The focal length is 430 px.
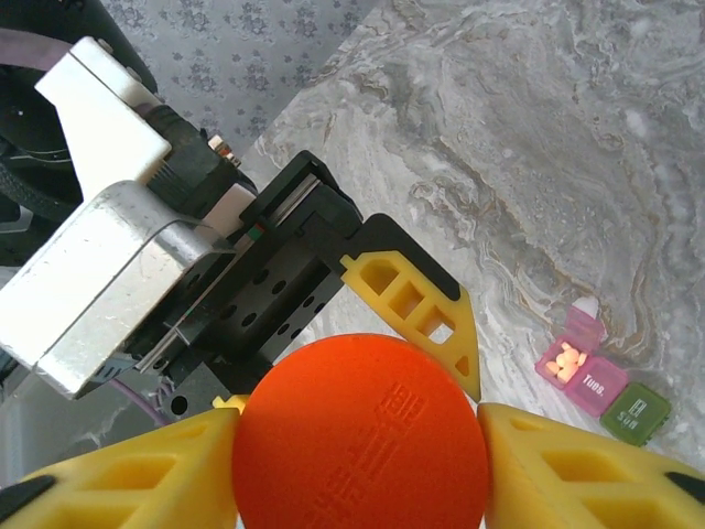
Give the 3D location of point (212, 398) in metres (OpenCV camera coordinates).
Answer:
(-0.046, 0.043, 0.138)

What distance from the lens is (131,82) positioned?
0.09 meters

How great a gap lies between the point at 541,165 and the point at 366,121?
0.24m

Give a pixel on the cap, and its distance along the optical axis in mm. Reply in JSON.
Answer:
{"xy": [361, 429], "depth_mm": 79}

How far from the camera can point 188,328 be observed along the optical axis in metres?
0.14

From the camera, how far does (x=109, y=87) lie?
3.56 inches

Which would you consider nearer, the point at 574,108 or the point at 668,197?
the point at 668,197

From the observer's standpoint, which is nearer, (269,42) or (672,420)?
(672,420)

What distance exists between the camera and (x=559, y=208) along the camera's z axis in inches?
15.80

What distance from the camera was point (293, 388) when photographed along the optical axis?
0.269 ft

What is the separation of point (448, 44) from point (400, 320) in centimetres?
51.7

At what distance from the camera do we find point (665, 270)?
1.115ft

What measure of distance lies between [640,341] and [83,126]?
0.38 m

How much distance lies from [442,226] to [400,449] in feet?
1.30

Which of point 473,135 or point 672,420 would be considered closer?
point 672,420

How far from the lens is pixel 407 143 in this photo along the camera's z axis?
525mm

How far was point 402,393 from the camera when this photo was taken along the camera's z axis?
0.08 metres

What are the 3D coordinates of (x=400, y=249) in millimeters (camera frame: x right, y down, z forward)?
(15, -5, 138)
